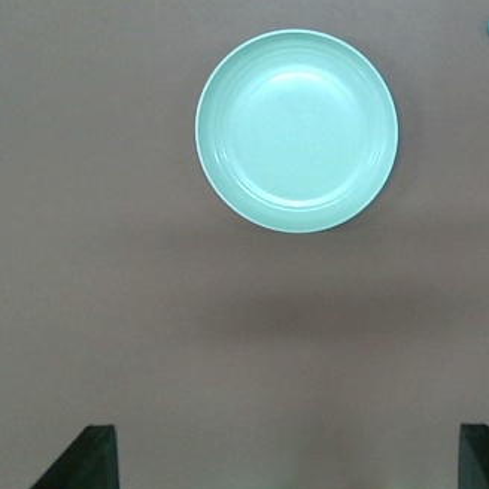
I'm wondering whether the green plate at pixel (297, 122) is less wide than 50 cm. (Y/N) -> Y
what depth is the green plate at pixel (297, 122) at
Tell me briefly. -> The z-distance from the camera to the green plate at pixel (297, 122) is 57.9 cm.
